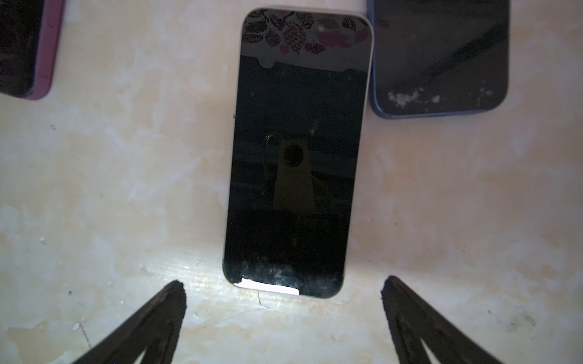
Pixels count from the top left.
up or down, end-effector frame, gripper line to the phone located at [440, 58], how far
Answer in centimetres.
up by 8.9 cm
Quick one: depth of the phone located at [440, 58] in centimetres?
around 10.9 cm
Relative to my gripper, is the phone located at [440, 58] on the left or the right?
right
